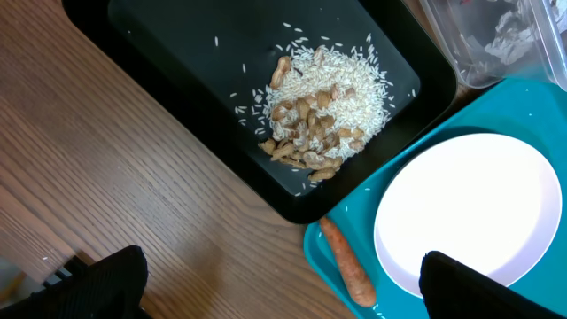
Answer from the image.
If this photo were cut into a left photo and a right photo, which one, right or left, would the black tray near column 154, row 35 mostly fit into? Return JSON.
Answer: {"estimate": "left"}
If the centre marker had to be moved to sit on the white bowl near column 471, row 202, should the marker go right or left? Return JSON.
Answer: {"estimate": "right"}
Coming at the carrot near column 357, row 280 from the side opposite the gripper: is that from the right or left in the image? Return JSON.
Answer: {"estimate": "right"}
To bring the white bowl near column 471, row 202 to the middle of the view, should the image content be dragged left or right? Return JSON.
Answer: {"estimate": "left"}
